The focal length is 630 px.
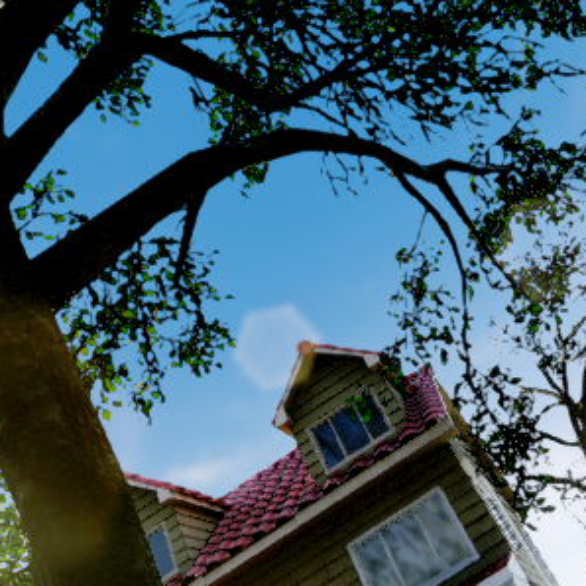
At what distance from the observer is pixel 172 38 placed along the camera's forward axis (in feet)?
15.8

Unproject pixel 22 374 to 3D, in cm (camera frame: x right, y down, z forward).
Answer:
(-129, 41, 338)

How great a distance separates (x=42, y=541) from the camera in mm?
3255

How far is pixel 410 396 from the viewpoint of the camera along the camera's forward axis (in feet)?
45.8

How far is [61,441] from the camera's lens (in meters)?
3.36

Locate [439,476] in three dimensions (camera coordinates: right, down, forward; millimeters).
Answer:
(2702, 3323, 10990)

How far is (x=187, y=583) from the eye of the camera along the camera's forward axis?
1234cm

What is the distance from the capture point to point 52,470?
329cm

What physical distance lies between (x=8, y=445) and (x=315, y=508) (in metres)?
8.79

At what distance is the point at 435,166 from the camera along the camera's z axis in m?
9.21

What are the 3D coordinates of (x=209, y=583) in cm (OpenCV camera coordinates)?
(-139, 523, 1162)

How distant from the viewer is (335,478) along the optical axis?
1152 centimetres

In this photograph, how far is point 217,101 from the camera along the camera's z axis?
37.4 feet

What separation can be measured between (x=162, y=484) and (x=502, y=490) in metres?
9.78
